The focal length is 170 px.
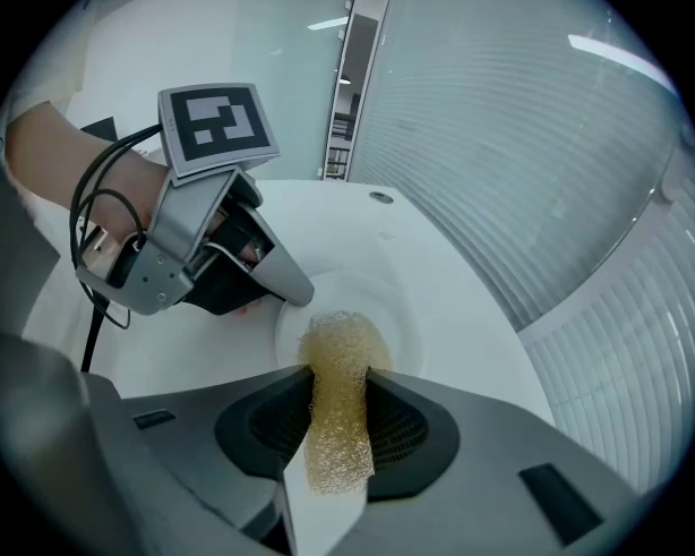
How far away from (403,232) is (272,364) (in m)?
0.30

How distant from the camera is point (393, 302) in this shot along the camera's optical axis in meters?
0.20

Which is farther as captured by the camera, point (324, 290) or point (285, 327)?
point (324, 290)

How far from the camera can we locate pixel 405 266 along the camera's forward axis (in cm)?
25.5

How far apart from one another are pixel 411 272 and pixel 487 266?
0.23m

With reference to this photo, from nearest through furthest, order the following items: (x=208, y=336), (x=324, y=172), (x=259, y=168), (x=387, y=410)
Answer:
(x=387, y=410), (x=208, y=336), (x=259, y=168), (x=324, y=172)

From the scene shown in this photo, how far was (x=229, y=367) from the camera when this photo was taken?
0.12m

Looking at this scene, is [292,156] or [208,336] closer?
[208,336]

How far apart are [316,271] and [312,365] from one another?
13.1 cm

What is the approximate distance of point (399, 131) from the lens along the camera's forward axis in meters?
0.51

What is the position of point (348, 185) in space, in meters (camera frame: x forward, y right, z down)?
(0.437, 0.002, -0.256)

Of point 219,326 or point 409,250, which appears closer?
point 219,326

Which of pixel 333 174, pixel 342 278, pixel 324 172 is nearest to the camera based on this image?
pixel 342 278

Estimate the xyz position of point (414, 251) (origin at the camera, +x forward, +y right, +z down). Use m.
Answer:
(0.284, 0.117, -0.045)

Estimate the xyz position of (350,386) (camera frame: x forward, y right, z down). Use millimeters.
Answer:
(99, 2, 70)

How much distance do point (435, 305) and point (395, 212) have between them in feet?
0.81

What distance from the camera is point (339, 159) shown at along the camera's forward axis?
211.0cm

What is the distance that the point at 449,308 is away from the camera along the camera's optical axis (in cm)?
21.7

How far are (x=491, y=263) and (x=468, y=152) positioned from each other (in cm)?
26.8

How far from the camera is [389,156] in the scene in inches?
23.44

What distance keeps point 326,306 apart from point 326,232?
0.14 meters

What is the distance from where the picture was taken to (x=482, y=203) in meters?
0.31

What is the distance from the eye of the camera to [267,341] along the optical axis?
5.88 inches
